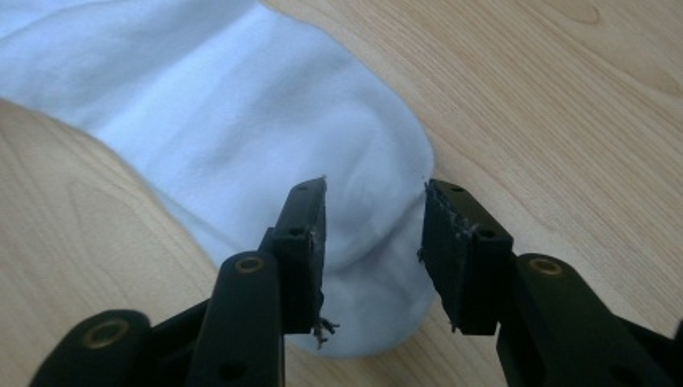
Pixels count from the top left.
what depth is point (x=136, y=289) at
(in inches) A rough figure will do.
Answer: About 5 in
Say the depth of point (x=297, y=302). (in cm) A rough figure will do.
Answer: About 8 cm
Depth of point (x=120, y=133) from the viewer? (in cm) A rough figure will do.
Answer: About 14 cm
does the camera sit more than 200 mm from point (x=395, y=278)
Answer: No
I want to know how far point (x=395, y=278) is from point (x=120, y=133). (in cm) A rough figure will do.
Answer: About 12 cm
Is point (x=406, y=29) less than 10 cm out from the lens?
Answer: No
